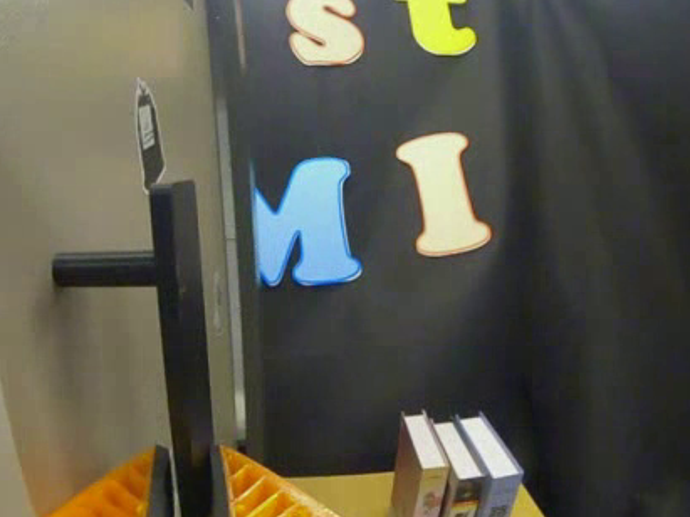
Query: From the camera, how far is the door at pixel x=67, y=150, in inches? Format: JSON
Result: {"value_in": 4.9}
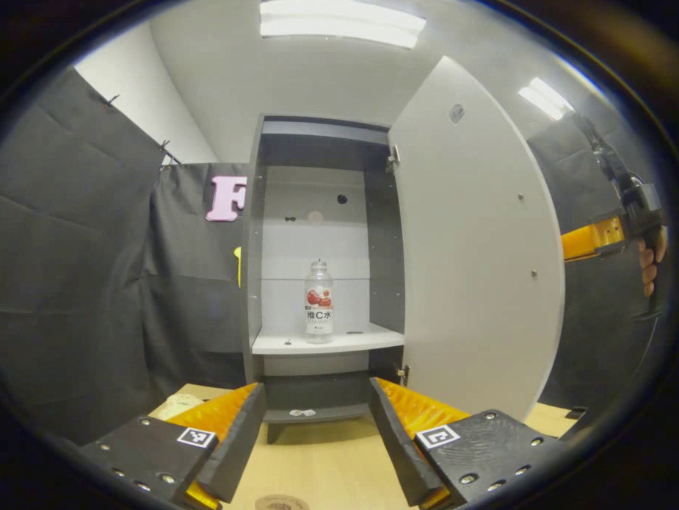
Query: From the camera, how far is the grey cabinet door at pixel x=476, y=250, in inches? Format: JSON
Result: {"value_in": 12.8}
